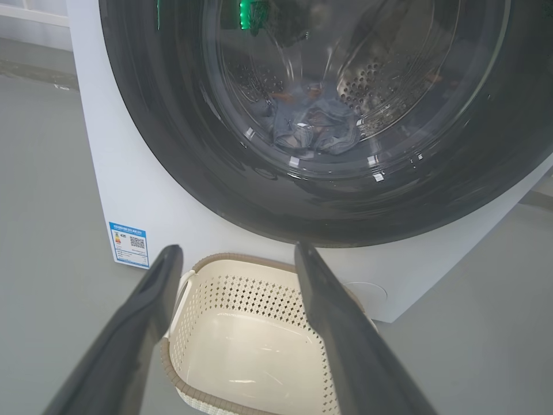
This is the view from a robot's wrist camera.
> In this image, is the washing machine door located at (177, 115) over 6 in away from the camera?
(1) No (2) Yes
2
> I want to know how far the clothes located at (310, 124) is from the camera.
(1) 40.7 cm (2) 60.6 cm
1
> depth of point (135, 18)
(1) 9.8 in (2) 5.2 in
1
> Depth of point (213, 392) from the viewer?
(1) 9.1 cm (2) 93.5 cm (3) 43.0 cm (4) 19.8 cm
3
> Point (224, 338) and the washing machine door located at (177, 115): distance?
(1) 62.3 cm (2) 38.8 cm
2
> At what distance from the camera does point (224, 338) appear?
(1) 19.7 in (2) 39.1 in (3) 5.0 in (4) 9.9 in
1
